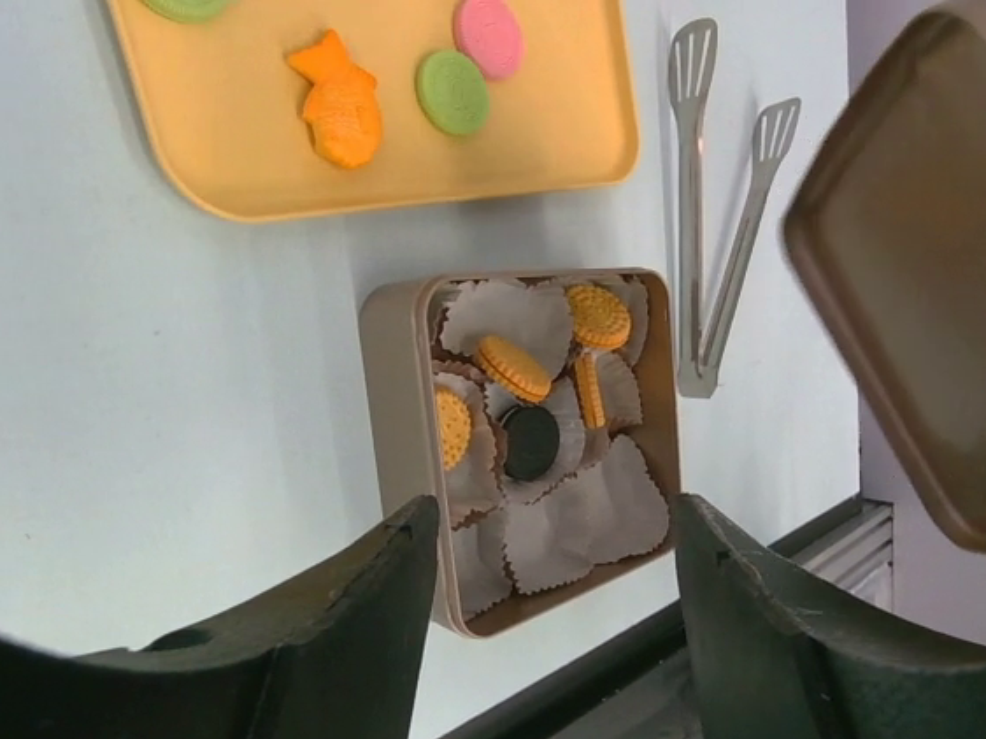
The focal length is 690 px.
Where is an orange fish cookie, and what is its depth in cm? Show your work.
Location: (339, 109)
Opposite edges: (302, 109), (375, 90)
Size in pixels = sqrt((375 - 302)^2 + (109 - 90)^2) = 75 px
Physical size ≈ 3.6 cm
Distance from the camera = focal length * physical size / size in pixels = 690 * 3.6 / 75 = 33.1 cm
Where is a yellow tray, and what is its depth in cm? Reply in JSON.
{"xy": [218, 92], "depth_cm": 29.3}
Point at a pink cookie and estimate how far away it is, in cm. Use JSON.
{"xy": [488, 34], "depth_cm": 38.1}
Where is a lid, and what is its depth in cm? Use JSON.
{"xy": [951, 220], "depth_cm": 22.0}
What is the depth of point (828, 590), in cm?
9.2
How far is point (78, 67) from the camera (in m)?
0.261
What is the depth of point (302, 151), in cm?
32.0
